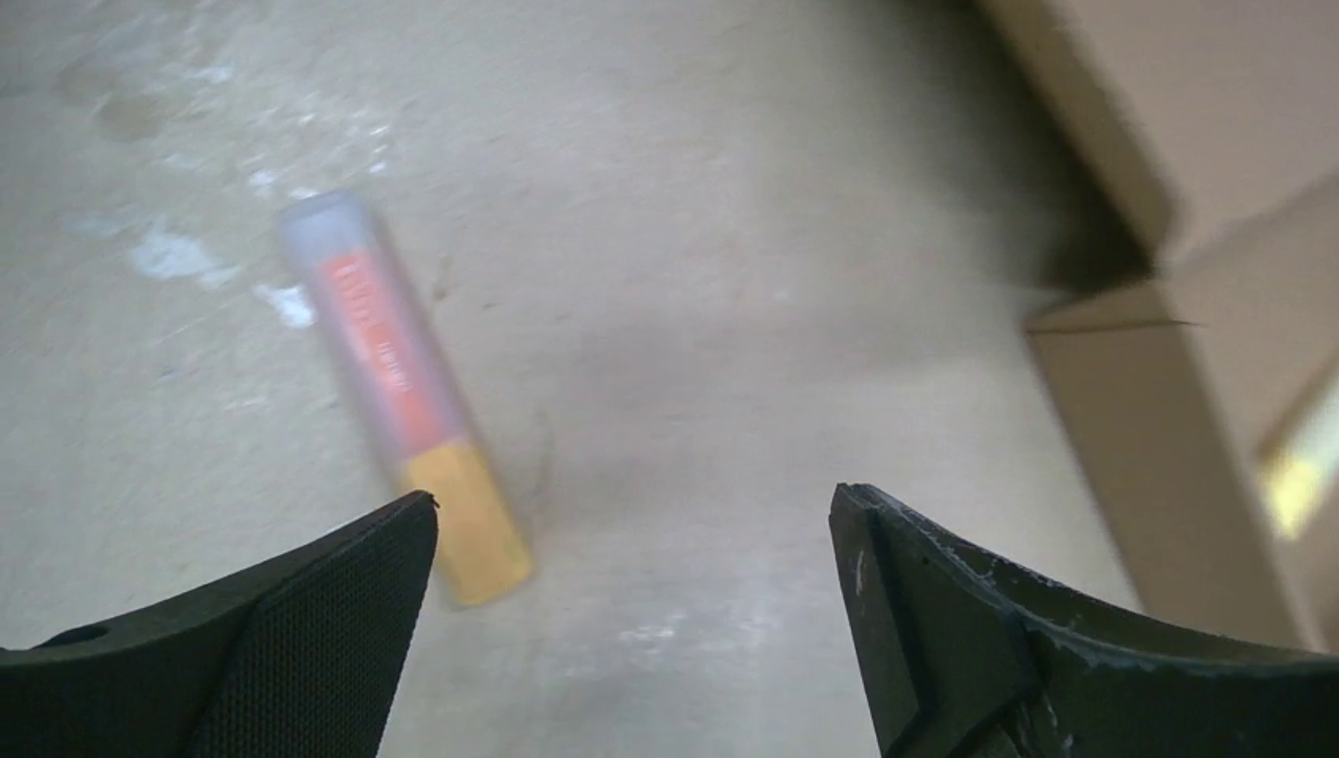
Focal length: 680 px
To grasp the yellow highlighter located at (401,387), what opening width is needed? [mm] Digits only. 28
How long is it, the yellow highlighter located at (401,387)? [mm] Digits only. 119
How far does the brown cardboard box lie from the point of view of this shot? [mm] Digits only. 205
